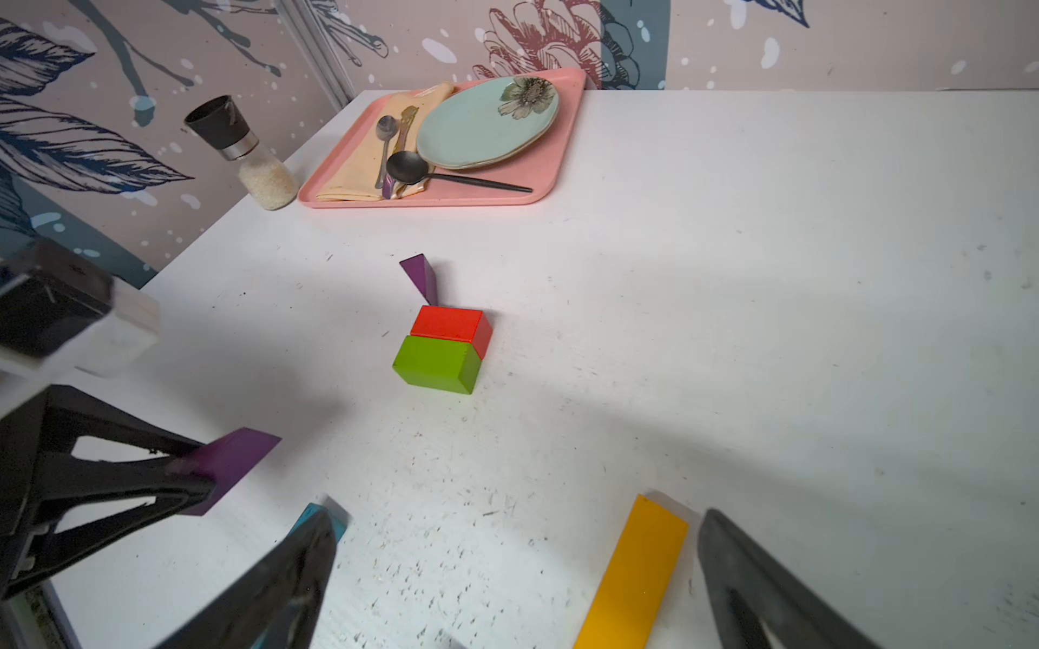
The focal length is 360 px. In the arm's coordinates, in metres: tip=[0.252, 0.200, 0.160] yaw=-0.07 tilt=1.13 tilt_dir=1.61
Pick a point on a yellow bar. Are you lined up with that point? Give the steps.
Yellow bar: at (625, 604)
Spot straight below the gripper: (574, 580)
Offset right in the image: about 0.027 m
Offset up in the image: about -0.011 m
Image right, in the arm's axes = (cos(yaw), sin(yaw)) = (cos(-0.07), sin(-0.07)) = (0.998, -0.070)
Image up, in the arm's axes = (-sin(yaw), cos(yaw)) = (0.070, 0.998)
Move = offset right * image right + offset up * image up = 0.027 * (0.998, -0.070) + (-0.011) * (0.070, 0.998) = (0.026, -0.013) m
New position = tip + move = (0.252, 0.200) + (0.026, -0.013) = (0.278, 0.187) m
Length of the move = sqrt(0.026^2 + (-0.013)^2) = 0.029 m
Lined up (within 0.02 m)? 0.029 >= 0.02, so no
